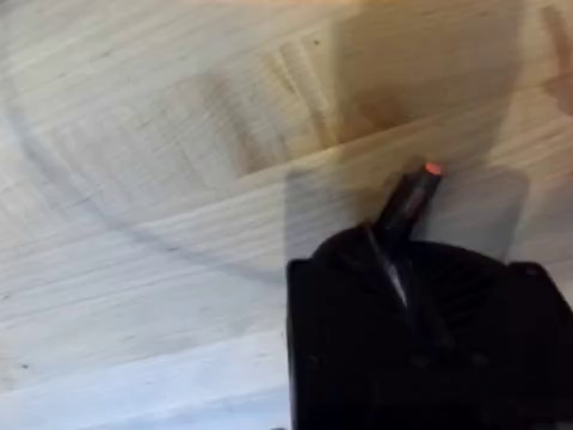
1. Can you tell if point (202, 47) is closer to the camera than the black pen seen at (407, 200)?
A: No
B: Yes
B
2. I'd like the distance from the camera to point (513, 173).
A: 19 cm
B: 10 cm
A
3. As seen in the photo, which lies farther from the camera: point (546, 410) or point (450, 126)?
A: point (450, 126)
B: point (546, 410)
A
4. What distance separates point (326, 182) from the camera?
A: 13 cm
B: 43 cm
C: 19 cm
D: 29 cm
C
